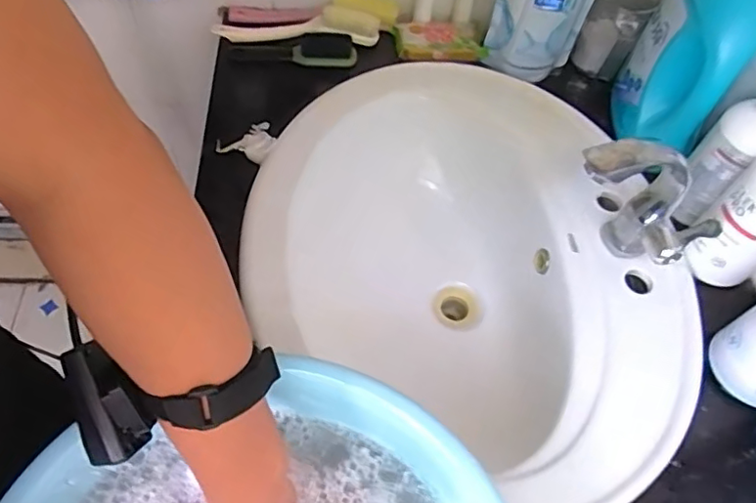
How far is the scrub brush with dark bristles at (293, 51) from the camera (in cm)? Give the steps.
Endpoints: (229, 51), (358, 51)
Physical size ≈ 17.1 cm
Size in the image = 358 - 229 = 129 px
Focal length ≈ 580 px
Depth = focal length · physical size / size in the image = 580 · 17.1 / 129 = 76.9 cm
